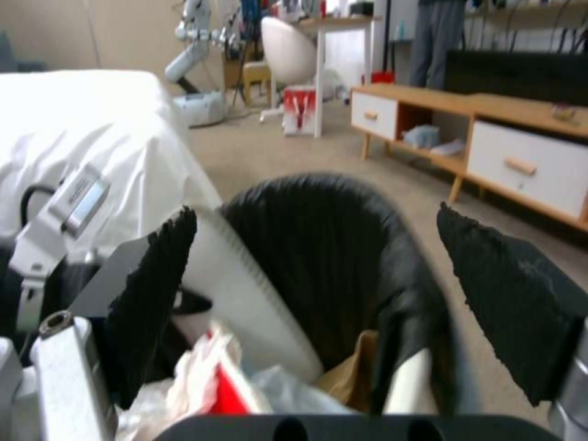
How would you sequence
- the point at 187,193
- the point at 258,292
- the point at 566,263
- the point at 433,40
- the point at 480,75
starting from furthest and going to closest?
the point at 433,40 > the point at 480,75 > the point at 566,263 > the point at 187,193 > the point at 258,292

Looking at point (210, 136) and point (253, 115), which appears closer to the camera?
point (210, 136)

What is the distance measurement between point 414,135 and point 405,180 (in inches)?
8.15

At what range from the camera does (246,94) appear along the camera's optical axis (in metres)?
4.055

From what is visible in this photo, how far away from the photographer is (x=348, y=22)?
8.300ft

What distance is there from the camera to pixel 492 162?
131.0 cm

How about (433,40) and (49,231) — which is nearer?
(49,231)

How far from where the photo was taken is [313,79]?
2.910m

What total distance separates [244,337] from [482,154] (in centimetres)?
140.9

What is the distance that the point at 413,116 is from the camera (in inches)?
70.85

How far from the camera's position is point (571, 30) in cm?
227.9

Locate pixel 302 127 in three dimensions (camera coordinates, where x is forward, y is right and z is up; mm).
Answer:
(2695, 75, 623)

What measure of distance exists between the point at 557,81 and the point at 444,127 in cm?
52.1

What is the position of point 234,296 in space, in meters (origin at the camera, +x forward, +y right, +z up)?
(0.317, -0.064, -0.061)

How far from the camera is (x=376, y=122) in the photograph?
1.952 m

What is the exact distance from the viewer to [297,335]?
33.4 centimetres

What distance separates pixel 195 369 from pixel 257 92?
4.363 metres

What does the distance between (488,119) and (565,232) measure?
481mm

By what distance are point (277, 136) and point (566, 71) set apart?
1990 millimetres

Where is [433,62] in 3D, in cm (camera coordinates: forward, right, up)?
(226.5, 105.5, 90.0)

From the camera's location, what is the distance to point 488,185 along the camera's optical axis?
4.323ft

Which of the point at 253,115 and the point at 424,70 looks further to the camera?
the point at 253,115

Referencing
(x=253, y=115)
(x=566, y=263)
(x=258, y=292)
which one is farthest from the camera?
(x=253, y=115)
